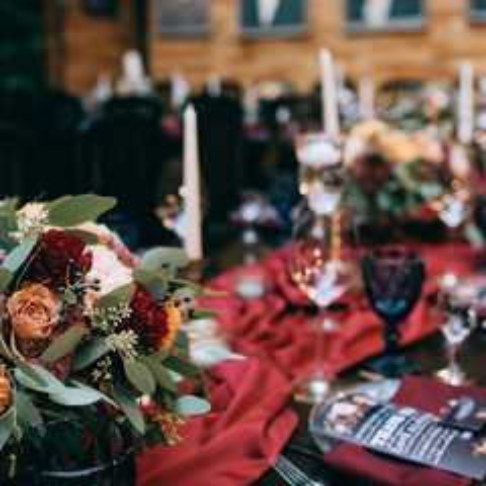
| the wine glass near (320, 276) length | 0.25 m |
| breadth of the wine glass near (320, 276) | 0.08 m |
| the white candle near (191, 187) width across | 0.02 m |
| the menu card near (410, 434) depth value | 1.19 m |
